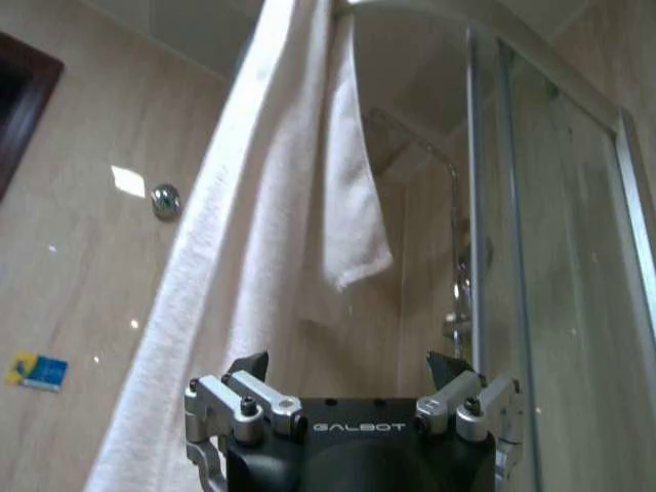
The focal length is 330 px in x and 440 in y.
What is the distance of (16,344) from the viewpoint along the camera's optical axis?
0.88 m

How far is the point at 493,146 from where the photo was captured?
67.1 centimetres

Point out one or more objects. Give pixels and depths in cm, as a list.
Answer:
- hanging towel (257,236): 46.1 cm

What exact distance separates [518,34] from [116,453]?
34.44 inches

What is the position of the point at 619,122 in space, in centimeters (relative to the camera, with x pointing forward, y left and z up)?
(79.2, -67.5, 22.9)

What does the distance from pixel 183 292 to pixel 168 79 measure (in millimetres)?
1076

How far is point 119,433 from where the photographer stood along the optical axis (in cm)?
34.3

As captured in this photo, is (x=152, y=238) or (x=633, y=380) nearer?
(x=633, y=380)

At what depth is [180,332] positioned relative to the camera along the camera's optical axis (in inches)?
15.22

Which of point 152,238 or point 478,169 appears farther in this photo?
point 152,238

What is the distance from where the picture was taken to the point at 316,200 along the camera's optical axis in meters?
0.54

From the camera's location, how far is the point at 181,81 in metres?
1.25

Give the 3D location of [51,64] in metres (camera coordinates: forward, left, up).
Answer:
(1.078, 0.916, 0.457)

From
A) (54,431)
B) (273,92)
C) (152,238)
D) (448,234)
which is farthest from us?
(448,234)

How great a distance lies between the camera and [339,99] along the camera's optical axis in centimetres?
58.5

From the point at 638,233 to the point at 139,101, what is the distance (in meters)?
1.46

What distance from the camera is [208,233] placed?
0.42 metres

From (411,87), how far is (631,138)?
683 millimetres
